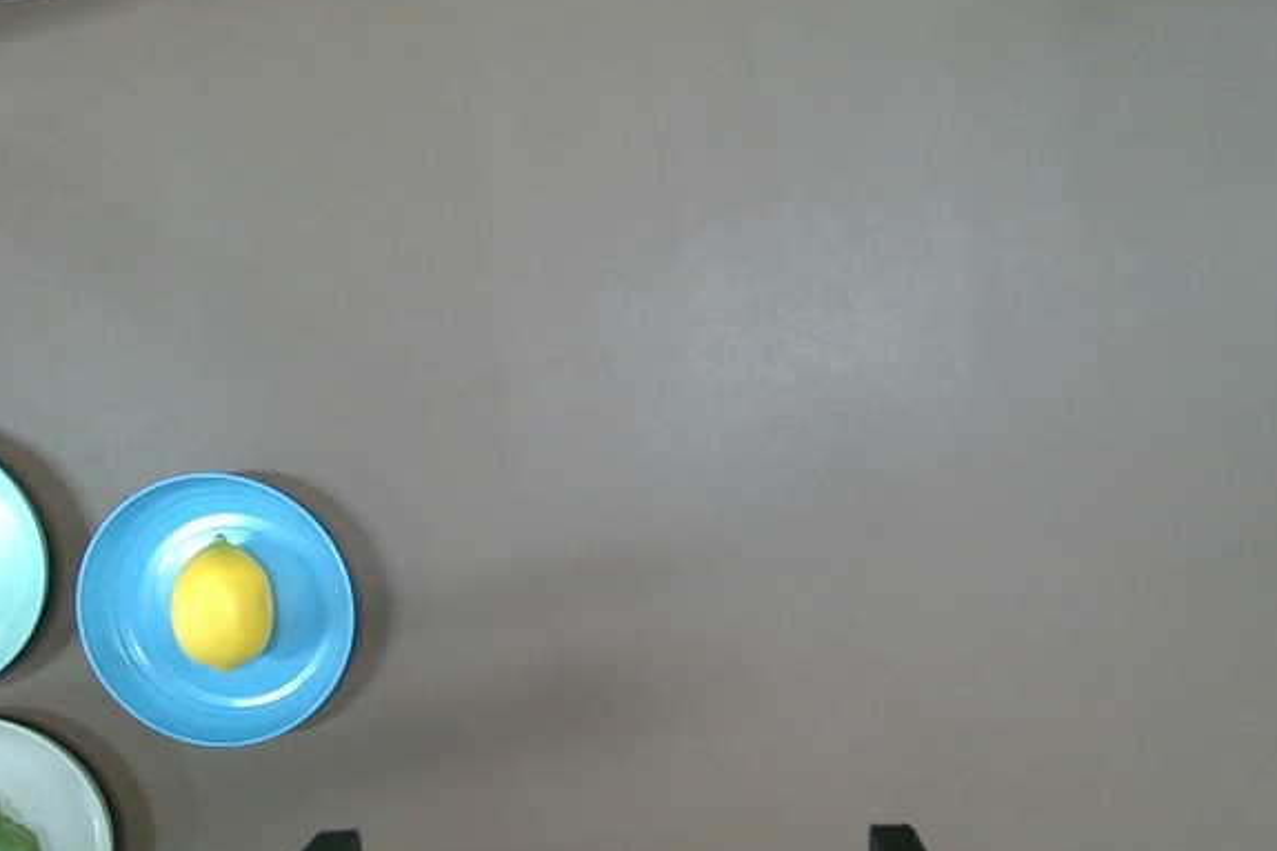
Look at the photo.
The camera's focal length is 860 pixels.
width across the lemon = 7 cm.
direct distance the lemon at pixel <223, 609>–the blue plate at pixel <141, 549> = 10 cm.
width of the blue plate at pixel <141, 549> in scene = 20 cm.
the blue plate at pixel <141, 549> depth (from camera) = 62 cm.
